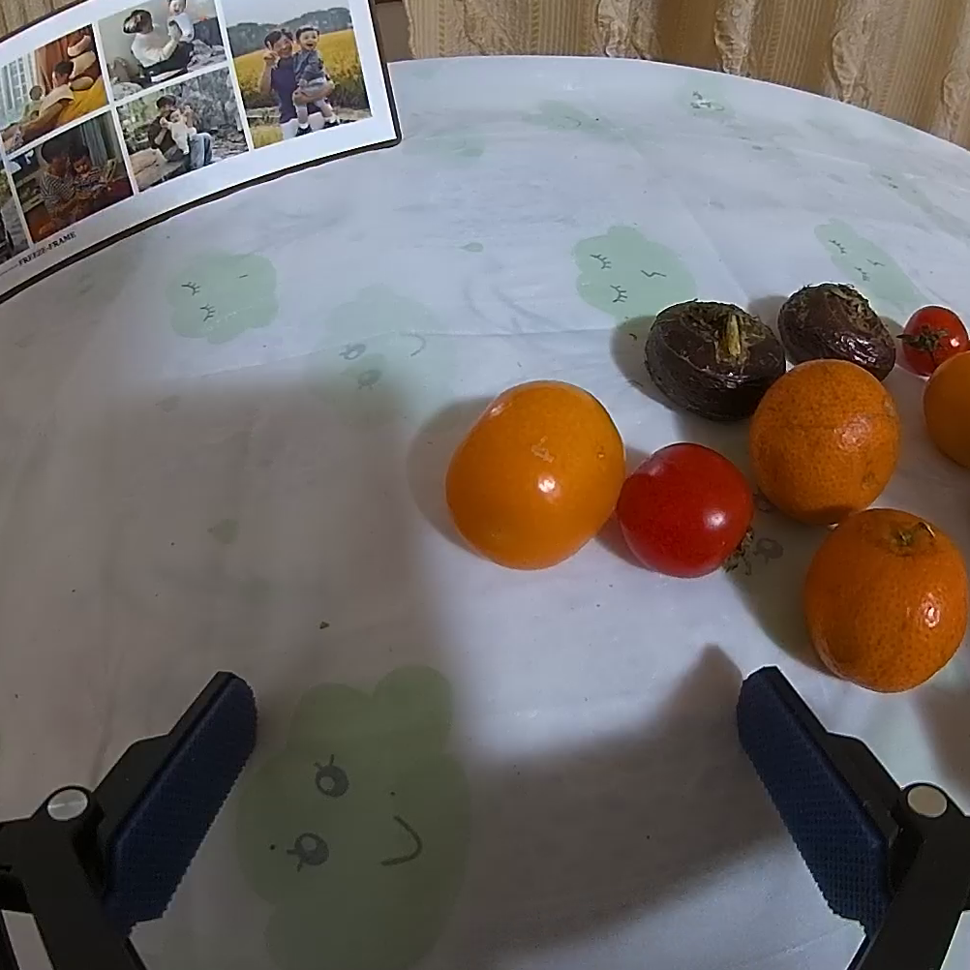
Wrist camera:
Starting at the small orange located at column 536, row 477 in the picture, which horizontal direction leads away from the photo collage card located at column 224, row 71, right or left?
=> right
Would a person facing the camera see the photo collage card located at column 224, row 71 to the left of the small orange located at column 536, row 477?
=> no
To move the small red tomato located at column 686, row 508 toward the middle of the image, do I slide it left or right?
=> left
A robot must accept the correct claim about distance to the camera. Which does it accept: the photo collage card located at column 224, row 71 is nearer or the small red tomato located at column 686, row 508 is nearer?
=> the small red tomato is nearer
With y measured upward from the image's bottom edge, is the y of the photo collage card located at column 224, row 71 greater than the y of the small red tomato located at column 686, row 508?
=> yes
